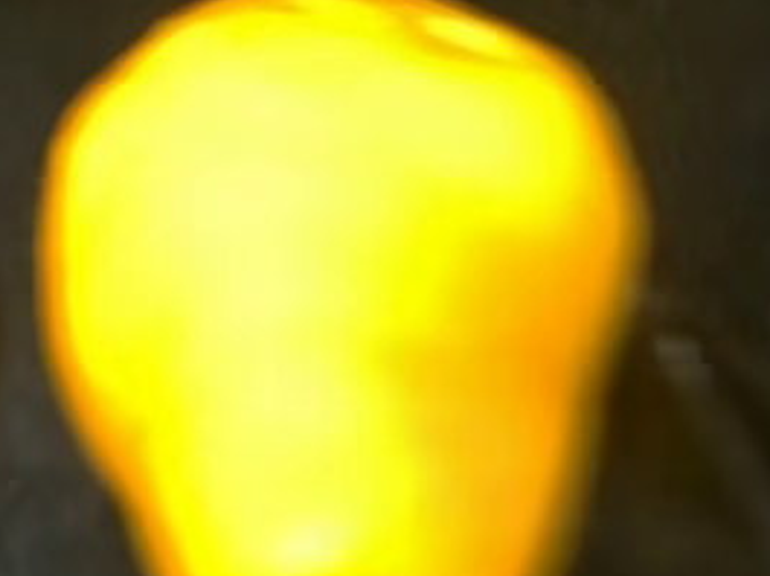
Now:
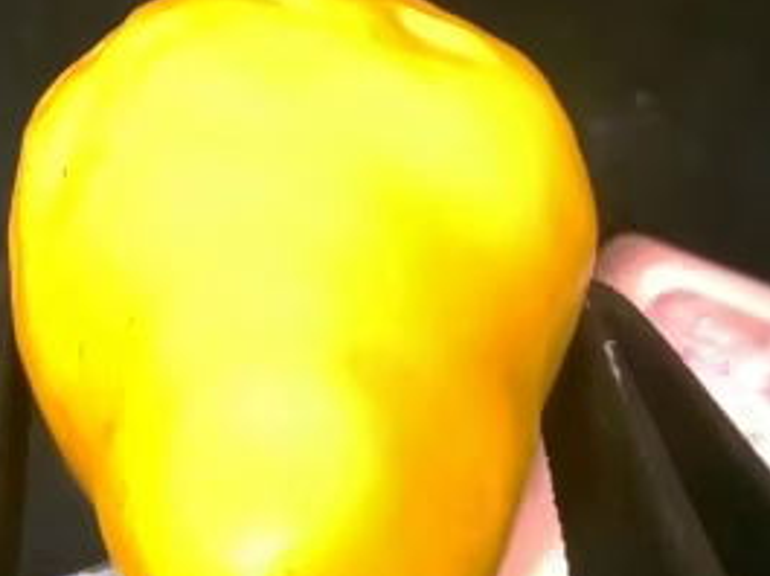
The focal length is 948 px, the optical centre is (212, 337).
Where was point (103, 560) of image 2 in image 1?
out of view
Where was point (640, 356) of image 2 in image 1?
on the gripper
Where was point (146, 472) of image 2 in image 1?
on the gripper
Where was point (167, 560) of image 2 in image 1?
on the gripper
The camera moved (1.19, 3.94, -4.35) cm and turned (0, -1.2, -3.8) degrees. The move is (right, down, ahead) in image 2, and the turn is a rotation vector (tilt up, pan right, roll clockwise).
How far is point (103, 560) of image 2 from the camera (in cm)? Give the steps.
In image 1: out of view, so can't triangulate
Depth ≈ 21.3 cm
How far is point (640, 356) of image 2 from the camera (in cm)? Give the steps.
In image 1: it moves with the camera, so can't triangulate
Depth ≈ 11.0 cm
